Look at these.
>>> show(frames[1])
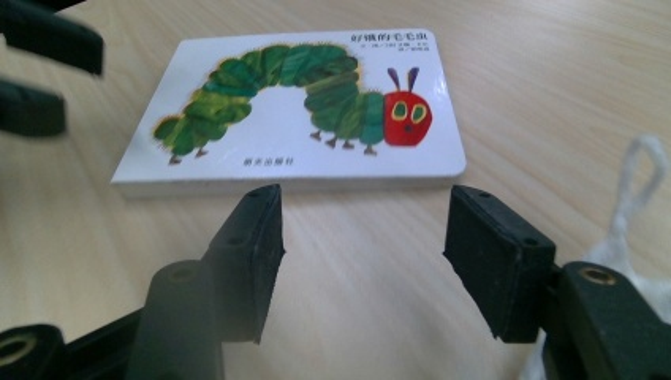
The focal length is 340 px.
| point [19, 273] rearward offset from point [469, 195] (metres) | 0.07 |
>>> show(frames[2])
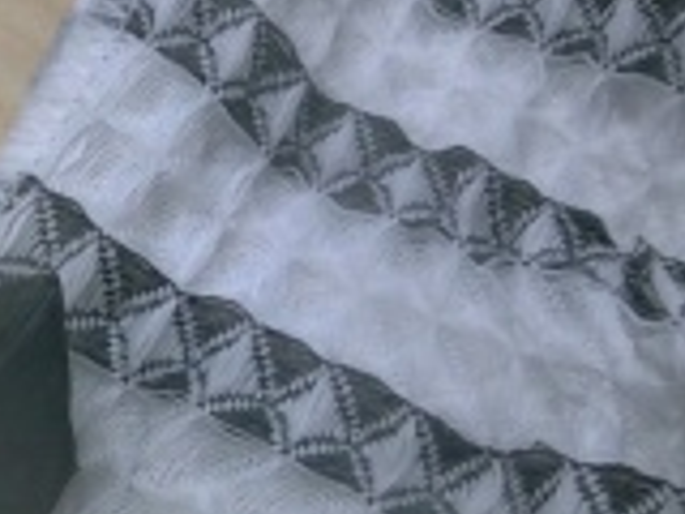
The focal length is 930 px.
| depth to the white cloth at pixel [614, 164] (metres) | 0.11 |
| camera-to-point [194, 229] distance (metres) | 0.10 |
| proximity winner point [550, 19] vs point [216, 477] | point [216, 477] |
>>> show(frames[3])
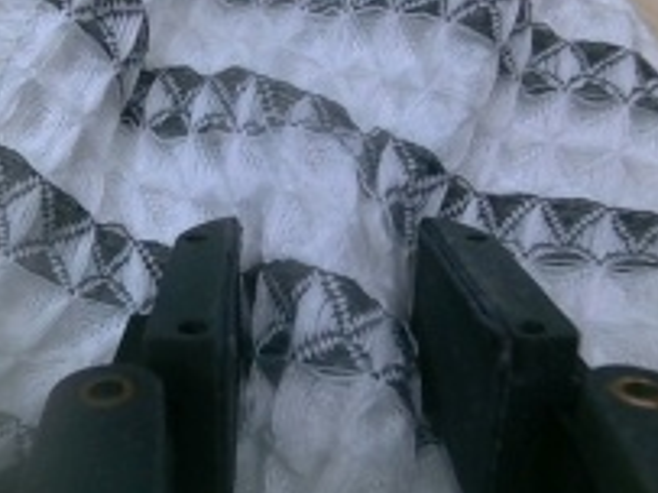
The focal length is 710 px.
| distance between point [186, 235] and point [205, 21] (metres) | 0.06 |
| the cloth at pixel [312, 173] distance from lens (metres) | 0.11 |
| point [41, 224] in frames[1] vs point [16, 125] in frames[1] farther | point [41, 224] in frames[1] |
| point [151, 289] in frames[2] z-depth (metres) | 0.10 |
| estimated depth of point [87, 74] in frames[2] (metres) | 0.10 |
